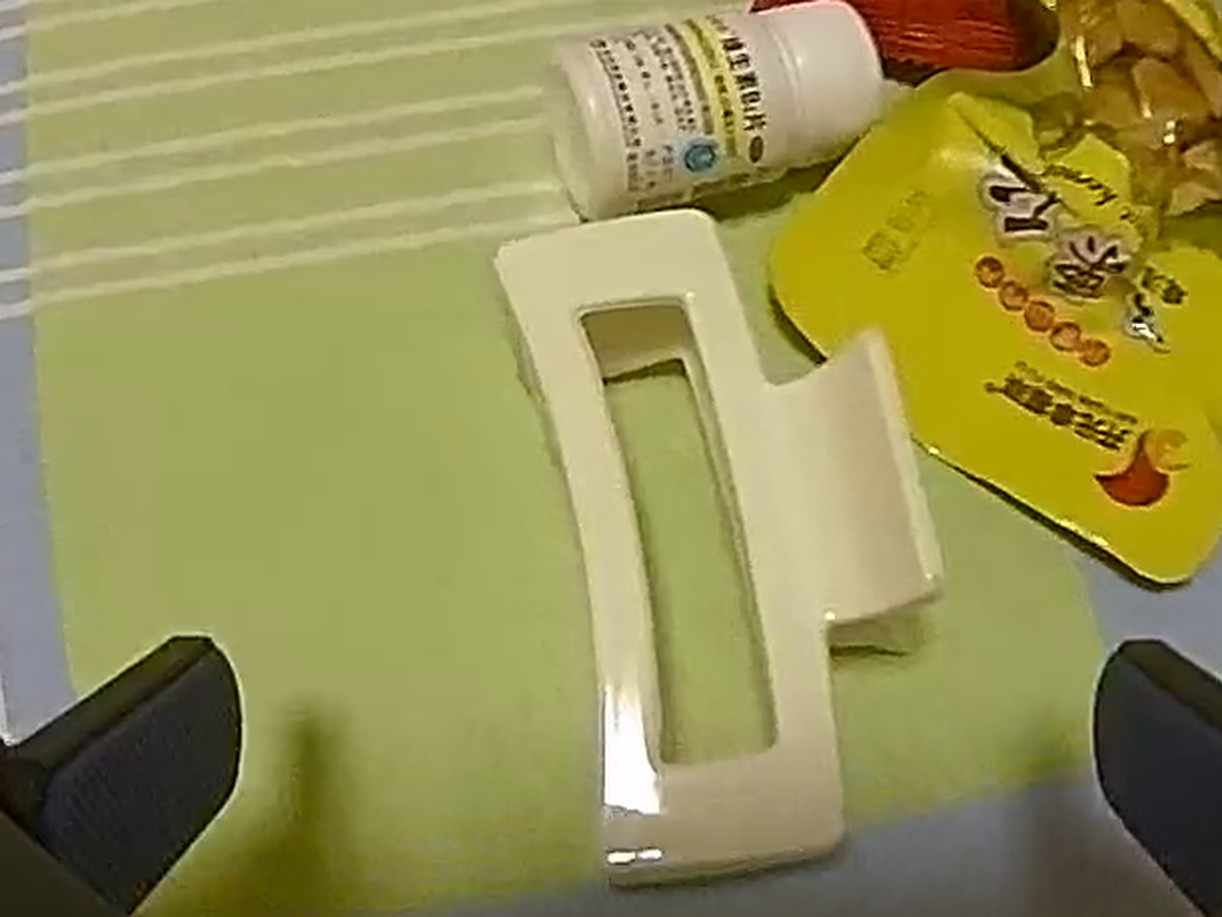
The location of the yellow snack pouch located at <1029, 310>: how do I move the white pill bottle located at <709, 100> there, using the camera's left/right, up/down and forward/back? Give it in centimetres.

5.1 centimetres right, 3.1 centimetres down and 1.5 centimetres forward

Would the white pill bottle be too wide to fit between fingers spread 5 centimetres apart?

no

